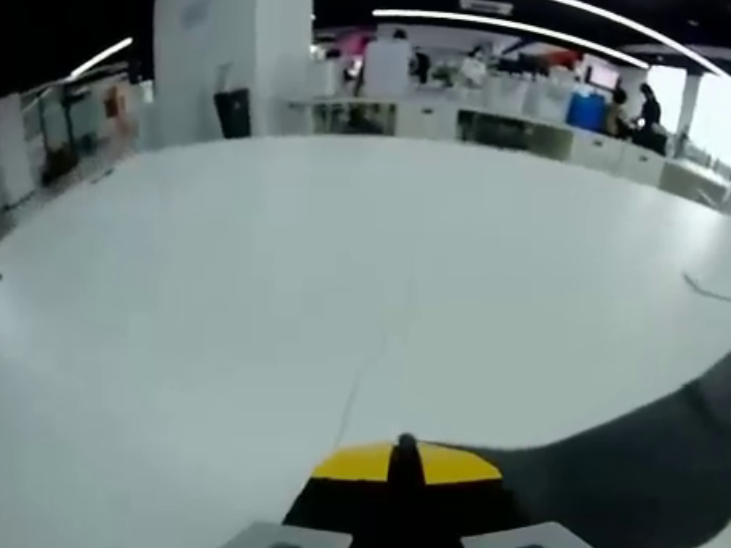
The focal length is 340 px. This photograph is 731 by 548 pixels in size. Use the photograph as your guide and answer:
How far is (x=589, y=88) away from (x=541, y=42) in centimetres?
279.2

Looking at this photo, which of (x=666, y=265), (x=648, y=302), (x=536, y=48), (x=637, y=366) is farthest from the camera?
(x=536, y=48)

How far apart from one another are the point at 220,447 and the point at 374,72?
230.7 centimetres

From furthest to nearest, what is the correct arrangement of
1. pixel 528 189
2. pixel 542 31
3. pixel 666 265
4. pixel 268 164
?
pixel 542 31 > pixel 268 164 > pixel 528 189 > pixel 666 265

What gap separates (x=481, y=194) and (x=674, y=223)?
49.3 cm

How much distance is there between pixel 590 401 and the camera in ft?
0.664

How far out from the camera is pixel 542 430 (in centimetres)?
18.9

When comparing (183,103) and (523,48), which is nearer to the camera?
(183,103)

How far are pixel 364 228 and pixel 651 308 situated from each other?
14.65 inches

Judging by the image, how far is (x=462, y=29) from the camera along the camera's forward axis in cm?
568.8

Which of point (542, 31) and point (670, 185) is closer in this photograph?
point (670, 185)

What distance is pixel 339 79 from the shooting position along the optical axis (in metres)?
2.171

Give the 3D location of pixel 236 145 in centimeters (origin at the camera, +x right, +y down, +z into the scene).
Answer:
(-39.4, -39.1, 92.4)

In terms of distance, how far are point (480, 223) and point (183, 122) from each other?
9.017ft

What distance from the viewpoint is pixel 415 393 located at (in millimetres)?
224

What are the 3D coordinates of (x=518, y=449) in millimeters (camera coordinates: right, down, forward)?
(96, 111, 179)

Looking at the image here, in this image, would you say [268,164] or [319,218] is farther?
[268,164]

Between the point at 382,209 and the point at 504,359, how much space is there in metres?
0.299

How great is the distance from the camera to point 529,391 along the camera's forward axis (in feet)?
0.715

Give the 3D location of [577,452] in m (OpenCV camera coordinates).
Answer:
(0.138, 0.117, 0.169)

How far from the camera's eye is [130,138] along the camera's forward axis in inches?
65.72

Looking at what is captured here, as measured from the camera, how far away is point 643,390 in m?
0.202

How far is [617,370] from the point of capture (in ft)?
0.734
